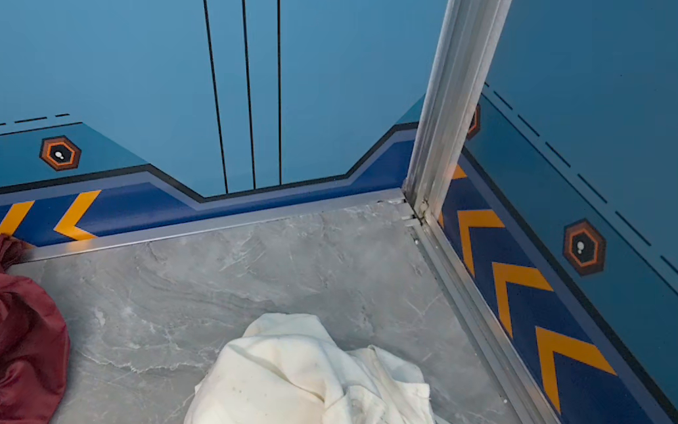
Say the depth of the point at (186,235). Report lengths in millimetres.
540 mm

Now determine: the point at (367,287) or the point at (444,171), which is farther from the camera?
The point at (444,171)

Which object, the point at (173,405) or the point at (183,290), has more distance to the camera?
The point at (183,290)

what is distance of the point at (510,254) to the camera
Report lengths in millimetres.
529 mm

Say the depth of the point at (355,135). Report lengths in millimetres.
585 mm

